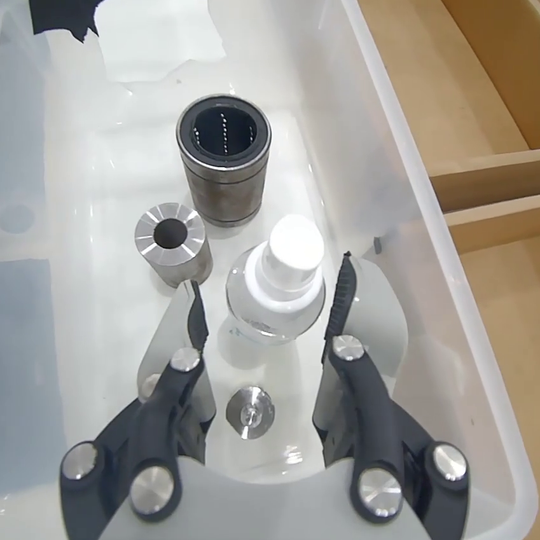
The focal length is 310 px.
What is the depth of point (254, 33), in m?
0.19
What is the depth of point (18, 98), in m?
0.15
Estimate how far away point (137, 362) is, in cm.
19.3
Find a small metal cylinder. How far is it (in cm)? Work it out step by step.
Pixel: (223, 133)
Endpoints: (214, 95), (245, 222)
Apparent size = √((245 - 214)² + (222 - 95)²) = 131 px
Actual size ≈ 7.9 cm
Distance = focal length × actual size / apparent size = 310 × 7.9 / 131 = 18.7 cm
